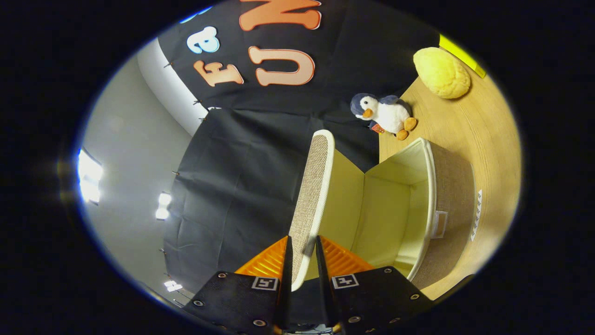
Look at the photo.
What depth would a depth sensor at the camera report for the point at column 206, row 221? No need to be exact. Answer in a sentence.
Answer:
In camera coordinates, the point at column 206, row 221 has a depth of 0.85 meters.
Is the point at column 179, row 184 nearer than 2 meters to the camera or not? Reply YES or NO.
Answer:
YES
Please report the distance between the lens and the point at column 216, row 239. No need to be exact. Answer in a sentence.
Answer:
The point at column 216, row 239 sits 0.81 meters from the camera.
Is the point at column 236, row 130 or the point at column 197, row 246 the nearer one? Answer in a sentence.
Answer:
Of the point at column 236, row 130 and the point at column 197, row 246, nearest the camera position is the point at column 197, row 246.
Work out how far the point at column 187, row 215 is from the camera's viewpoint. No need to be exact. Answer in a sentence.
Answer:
The point at column 187, row 215 is at a depth of 0.86 meters.
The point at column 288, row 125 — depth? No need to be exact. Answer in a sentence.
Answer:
The estimated depth of the point at column 288, row 125 from the camera is 0.98 meters.
